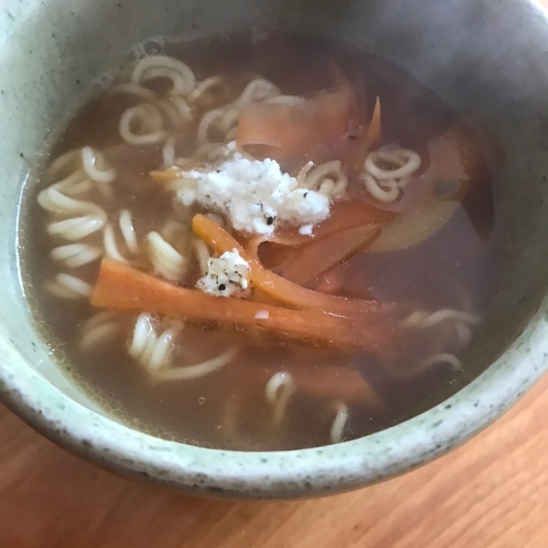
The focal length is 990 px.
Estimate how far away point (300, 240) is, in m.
0.227
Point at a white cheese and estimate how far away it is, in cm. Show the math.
Position in the image: (252, 194)
Endpoints: (181, 178), (329, 212)
Span in pixels = sqrt((329 - 181)^2 + (212 - 178)^2) = 152 px
True span ≈ 3.5 cm
Depth = focal length * true span / span in pixels = 990 * 3.5 / 152 = 22.8 cm
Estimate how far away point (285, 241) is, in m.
0.227
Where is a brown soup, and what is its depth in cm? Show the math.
Position in the image: (296, 353)
Endpoints: (24, 239), (499, 250)
Span in pixels = sqrt((499 - 24)^2 + (250 - 239)^2) = 475 px
True span ≈ 11.0 cm
Depth = focal length * true span / span in pixels = 990 * 11.0 / 475 = 22.9 cm
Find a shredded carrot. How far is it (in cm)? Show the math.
Position in the image: (222, 309)
Endpoints: (96, 284), (378, 339)
Span in pixels = sqrt((378 - 96)^2 + (339 - 284)^2) = 287 px
True span ≈ 6.3 cm
Depth = focal length * true span / span in pixels = 990 * 6.3 / 287 = 21.7 cm
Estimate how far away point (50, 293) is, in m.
0.225
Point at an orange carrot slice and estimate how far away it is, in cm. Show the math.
Position in the image: (276, 281)
Endpoints: (192, 229), (377, 314)
Span in pixels = sqrt((377 - 192)^2 + (314 - 229)^2) = 204 px
True span ≈ 4.5 cm
Depth = focal length * true span / span in pixels = 990 * 4.5 / 204 = 21.8 cm
